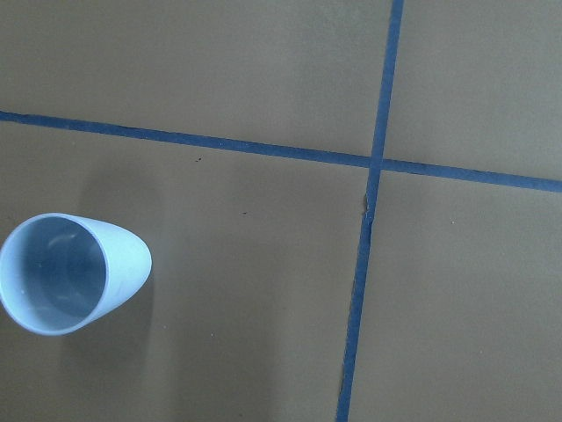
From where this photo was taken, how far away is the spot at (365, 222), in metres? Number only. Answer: 0.358
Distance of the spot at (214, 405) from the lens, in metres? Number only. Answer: 0.357
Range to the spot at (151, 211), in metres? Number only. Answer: 0.370
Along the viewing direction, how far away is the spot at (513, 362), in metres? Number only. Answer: 0.344
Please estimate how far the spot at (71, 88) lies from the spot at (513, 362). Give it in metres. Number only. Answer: 0.466
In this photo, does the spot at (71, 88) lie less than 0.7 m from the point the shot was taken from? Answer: Yes
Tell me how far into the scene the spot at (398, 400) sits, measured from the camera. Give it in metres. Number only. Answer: 0.348
